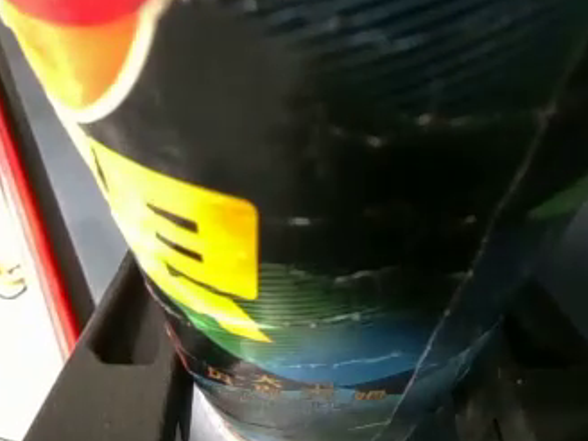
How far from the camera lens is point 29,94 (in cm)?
25.1

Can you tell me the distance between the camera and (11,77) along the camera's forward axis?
259mm

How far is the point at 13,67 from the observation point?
0.260m

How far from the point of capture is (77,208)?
0.732ft

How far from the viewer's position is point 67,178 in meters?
0.230

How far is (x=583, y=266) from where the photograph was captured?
0.201 metres
